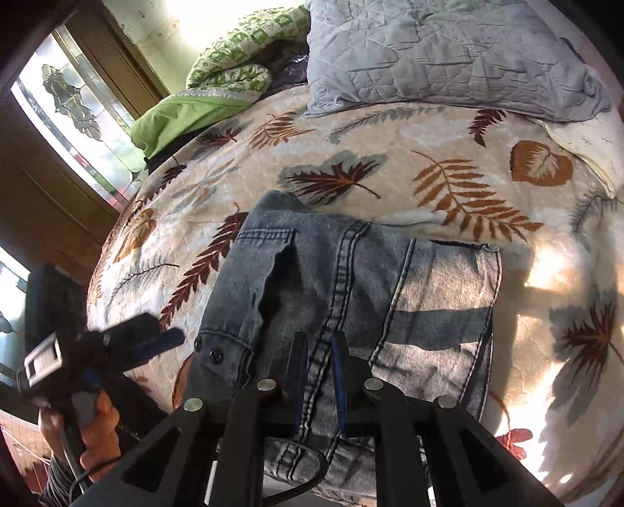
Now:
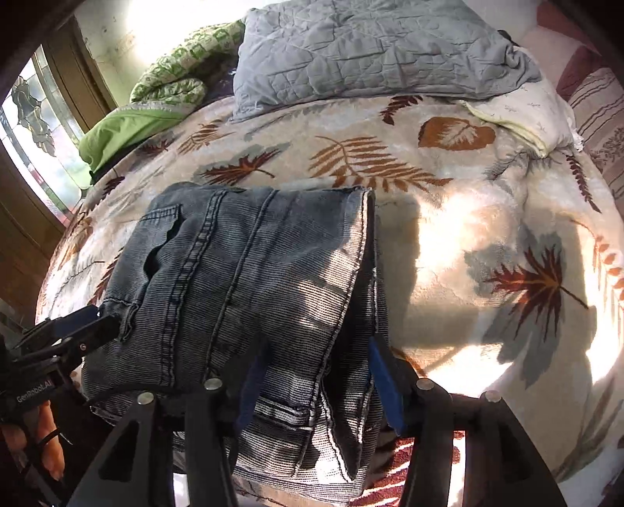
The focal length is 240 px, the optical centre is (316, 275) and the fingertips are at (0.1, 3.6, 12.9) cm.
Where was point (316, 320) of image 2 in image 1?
[450, 380]
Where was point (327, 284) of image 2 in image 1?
[461, 349]
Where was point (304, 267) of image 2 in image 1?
[445, 332]
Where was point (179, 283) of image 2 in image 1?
[323, 343]
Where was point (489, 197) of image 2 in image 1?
[574, 257]
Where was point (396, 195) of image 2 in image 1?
[502, 243]
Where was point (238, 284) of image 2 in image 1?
[384, 346]
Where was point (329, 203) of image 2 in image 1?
[466, 262]
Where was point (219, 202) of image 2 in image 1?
[353, 249]
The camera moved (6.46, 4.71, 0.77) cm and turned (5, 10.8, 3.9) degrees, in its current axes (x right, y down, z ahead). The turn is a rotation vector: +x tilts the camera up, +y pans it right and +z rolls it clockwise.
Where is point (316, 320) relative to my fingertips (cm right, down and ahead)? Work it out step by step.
Match in image 1: (450, 380)
Lens distortion: too large to triangulate
Estimated depth ≈ 12.1 cm
Right of the camera = (x − centre x) × depth ÷ focal length = (316 − 316) × 12.1 ÷ 240 = 0.0 cm
Down from the camera = (y − centre y) × depth ÷ focal length = (320 − 275) × 12.1 ÷ 240 = 2.3 cm
From the fingertips = (right, down, depth) − fingertips = (0.0, 2.3, 12.1) − (0.1, 3.6, 12.9) = (-0.1, -1.3, -0.8) cm
Between the fingers? maybe
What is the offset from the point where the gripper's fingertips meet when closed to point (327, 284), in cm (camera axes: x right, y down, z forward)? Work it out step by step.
Match in image 1: (461, 349)
Lens distortion: too large to triangulate
Estimated depth ≈ 12.9 cm
Right of the camera = (x − centre x) × depth ÷ focal length = (327 − 316) × 12.9 ÷ 240 = 0.6 cm
Down from the camera = (y − centre y) × depth ÷ focal length = (284 − 275) × 12.9 ÷ 240 = 0.5 cm
From the fingertips = (right, down, depth) − fingertips = (0.6, 0.5, 12.9) − (0.1, 3.6, 12.9) = (0.5, -3.1, 0.0) cm
Between the fingers? no
